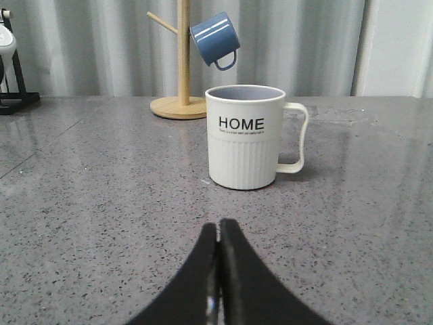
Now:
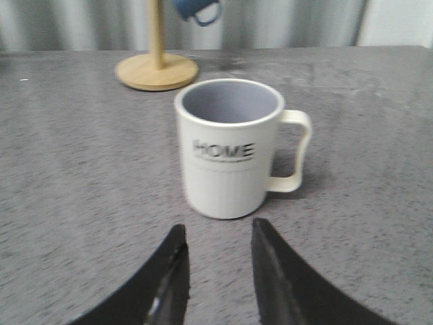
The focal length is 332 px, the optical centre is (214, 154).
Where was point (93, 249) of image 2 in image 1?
[136, 204]
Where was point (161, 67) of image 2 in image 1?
[187, 103]
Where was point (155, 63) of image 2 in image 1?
[182, 100]
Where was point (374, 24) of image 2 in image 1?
[367, 78]
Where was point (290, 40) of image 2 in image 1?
[296, 91]
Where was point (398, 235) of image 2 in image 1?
[386, 203]
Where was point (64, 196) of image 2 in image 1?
[111, 175]
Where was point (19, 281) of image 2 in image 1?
[78, 219]
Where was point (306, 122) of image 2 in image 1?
[305, 109]
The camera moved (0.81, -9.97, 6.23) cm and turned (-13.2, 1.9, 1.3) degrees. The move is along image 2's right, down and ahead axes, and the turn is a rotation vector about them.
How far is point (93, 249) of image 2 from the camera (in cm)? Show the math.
Same point in image 1: (136, 204)
Lens distortion: small
Corrected for the turn = (136, 204) rotated by (13.2, -1.9, -1.3) degrees = (125, 129)
Disparity in y = 129 − 249 = -120 px
Pixels from centre = 129 − 154 = -25 px
Depth = (focal length × move down − pixels from centre × move ahead) ÷ disparity = (332 × (-9.97) − (-25) × 6.23) ÷ (-120) = (-3310.04 − (-155.75)) ÷ (-120) = -3154.29 ÷ (-120) = 26.3 cm
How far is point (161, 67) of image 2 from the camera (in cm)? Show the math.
Same point in image 1: (187, 103)
Lens distortion: small
Corrected for the turn = (187, 103) rotated by (13.2, -1.9, -1.3) degrees = (172, 21)
Disparity in y = 21 − 67 = -46 px
Pixels from centre = 21 − 154 = -133 px
Depth = (focal length × move down − pixels from centre × move ahead) ÷ disparity = (332 × (-9.97) − (-133) × 6.23) ÷ (-46) = (-3310.04 − (-828.59)) ÷ (-46) = -2481.45 ÷ (-46) = 53.9 cm
